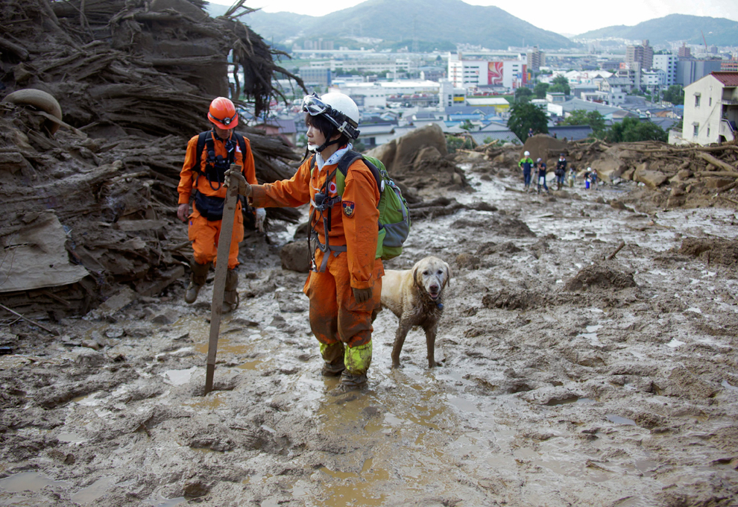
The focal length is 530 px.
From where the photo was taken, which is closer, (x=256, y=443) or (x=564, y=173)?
(x=256, y=443)

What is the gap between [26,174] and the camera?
532 cm

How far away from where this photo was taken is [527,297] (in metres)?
5.99

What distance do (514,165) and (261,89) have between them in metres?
13.9

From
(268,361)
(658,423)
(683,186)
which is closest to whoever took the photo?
(658,423)

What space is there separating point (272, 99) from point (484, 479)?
34.1 ft

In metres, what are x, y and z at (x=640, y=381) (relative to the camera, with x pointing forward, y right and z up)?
(3.98, 2.05, -0.97)

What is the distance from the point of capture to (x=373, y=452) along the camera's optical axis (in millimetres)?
3123

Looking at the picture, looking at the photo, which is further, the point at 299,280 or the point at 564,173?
the point at 564,173

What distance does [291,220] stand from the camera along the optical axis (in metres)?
9.45

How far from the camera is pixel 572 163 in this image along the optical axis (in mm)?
21531

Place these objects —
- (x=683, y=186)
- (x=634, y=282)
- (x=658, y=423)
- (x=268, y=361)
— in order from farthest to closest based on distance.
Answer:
(x=683, y=186)
(x=634, y=282)
(x=268, y=361)
(x=658, y=423)

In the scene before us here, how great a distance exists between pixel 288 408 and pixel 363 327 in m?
0.76

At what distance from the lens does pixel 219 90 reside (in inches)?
389

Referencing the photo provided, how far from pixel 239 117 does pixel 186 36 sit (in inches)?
78.2

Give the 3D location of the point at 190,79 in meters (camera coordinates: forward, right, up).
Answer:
(9.58, -3.25, 3.17)

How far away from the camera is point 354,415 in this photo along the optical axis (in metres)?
3.55

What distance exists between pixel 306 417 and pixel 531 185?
1600cm

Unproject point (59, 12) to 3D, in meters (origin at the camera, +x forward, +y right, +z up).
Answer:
(9.22, -5.43, 4.23)

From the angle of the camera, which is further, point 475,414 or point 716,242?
point 716,242

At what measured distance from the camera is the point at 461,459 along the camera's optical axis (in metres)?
3.05

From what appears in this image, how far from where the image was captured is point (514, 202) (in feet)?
47.1

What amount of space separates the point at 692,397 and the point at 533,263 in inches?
164
